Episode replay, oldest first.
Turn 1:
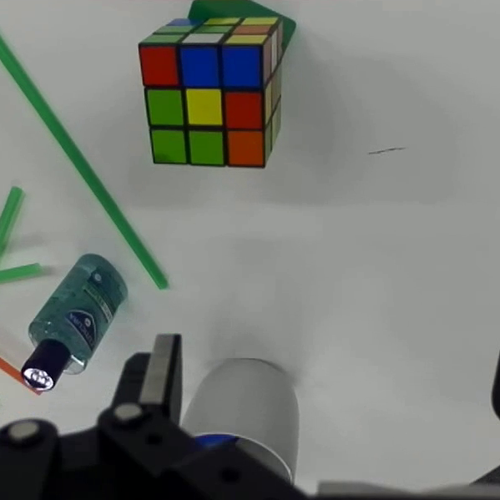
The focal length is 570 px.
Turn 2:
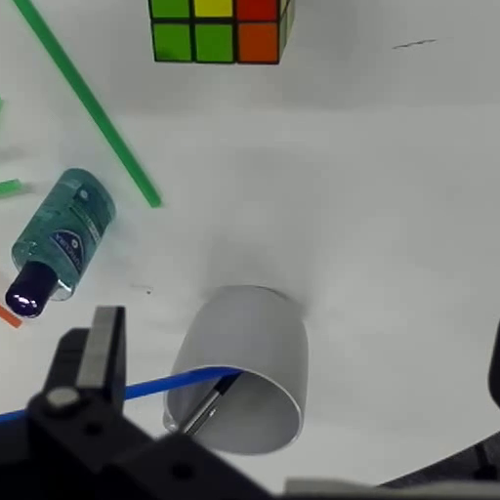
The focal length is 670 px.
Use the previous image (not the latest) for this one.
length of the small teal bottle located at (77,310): 11.5 centimetres
